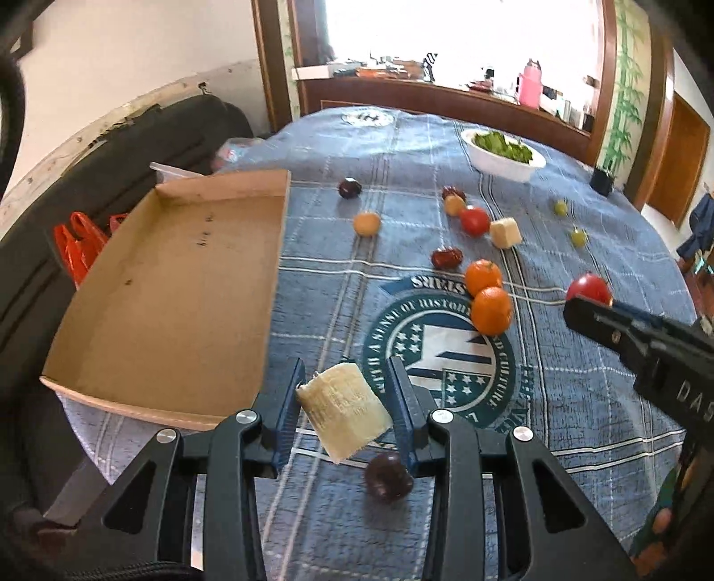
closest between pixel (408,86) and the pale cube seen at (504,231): the pale cube seen at (504,231)
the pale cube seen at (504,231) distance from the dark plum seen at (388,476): 24.5 centimetres
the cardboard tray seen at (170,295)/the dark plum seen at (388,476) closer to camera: the dark plum
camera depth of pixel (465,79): 76.4 centimetres
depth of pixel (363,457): 14.2 centimetres
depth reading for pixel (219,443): 6.3 centimetres
